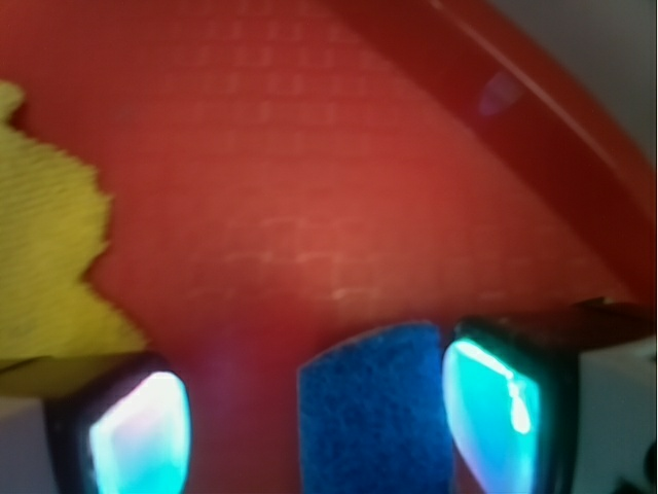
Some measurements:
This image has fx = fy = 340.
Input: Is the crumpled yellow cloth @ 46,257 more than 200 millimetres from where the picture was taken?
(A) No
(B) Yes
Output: (A) No
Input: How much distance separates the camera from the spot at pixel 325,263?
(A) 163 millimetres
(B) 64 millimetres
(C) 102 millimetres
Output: (C) 102 millimetres
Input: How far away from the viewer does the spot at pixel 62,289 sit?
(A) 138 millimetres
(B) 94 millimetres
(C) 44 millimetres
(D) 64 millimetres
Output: (B) 94 millimetres
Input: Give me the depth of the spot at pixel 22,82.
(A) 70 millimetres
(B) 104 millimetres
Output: (B) 104 millimetres
